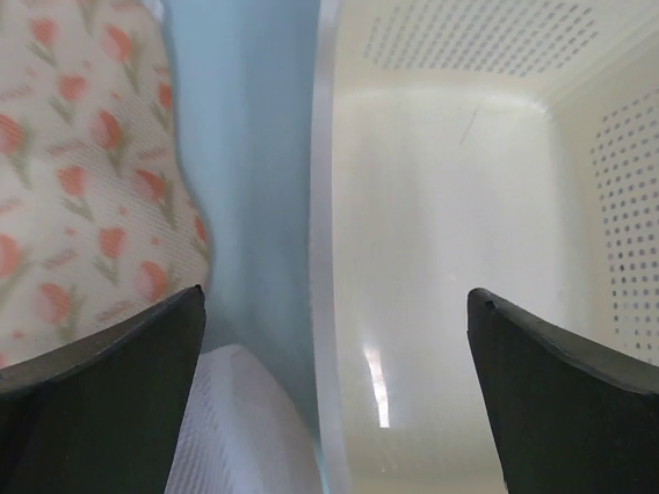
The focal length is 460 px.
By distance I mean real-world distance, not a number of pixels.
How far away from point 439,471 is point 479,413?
0.06 metres

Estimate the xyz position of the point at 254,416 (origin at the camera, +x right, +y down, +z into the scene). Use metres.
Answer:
(-0.040, 0.092, 0.245)

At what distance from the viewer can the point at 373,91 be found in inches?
15.57

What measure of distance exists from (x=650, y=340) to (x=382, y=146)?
257mm

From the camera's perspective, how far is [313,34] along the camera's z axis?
1.357 feet

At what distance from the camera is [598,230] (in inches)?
14.82

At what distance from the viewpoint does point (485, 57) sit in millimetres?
372

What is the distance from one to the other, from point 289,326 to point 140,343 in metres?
0.27

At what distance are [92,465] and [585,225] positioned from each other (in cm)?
40.9

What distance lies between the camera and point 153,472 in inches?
4.31

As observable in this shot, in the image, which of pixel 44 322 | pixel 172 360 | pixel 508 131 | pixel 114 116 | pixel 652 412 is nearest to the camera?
pixel 652 412

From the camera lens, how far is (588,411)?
3.00 inches

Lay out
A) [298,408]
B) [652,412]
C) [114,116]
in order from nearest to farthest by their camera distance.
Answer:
[652,412] → [114,116] → [298,408]

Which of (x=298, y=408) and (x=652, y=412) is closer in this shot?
(x=652, y=412)

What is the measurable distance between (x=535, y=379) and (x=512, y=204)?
34.2 centimetres

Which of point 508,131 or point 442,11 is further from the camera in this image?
point 508,131

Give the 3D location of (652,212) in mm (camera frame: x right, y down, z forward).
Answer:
(239, -25, 328)

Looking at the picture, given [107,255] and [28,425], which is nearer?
[28,425]

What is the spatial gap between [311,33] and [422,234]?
210 mm

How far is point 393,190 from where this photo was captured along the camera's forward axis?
15.64 inches

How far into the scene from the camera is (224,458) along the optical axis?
0.22 m

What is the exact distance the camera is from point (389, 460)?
36.7 centimetres

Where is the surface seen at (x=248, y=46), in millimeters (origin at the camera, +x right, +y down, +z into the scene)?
(-72, -178, 403)
